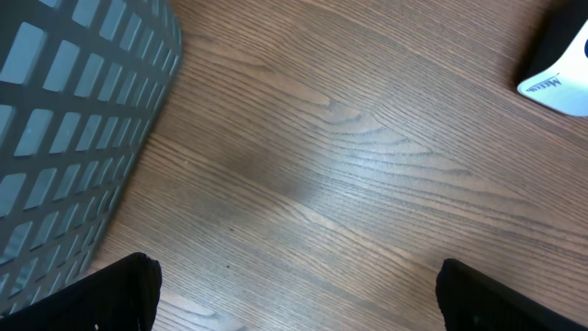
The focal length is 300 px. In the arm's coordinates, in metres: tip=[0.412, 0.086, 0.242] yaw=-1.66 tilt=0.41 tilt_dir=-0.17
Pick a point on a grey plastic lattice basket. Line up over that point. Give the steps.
Grey plastic lattice basket: pixel (90, 51)
Spot straight below the gripper: (286, 184)
Error right in the picture ≈ -0.113 m
Error up in the picture ≈ 0.094 m
Picture right, in the arm's axes = (cos(yaw), sin(yaw)) = (cos(-1.66), sin(-1.66)) = (-0.089, -0.996)
Picture up, in the arm's axes = (-sin(yaw), cos(yaw)) = (0.996, -0.089)
Move = error right × picture right + error up × picture up = -0.113 × (-0.089, -0.996) + 0.094 × (0.996, -0.089) = (0.104, 0.104) m
Goal = tip + move = (0.412, 0.086) + (0.104, 0.104) = (0.516, 0.190) m
Distance to move = √(0.104² + 0.104²) = 0.147 m
Lined up to begin with (within 0.02 m)? 0.147 ≥ 0.02, so no
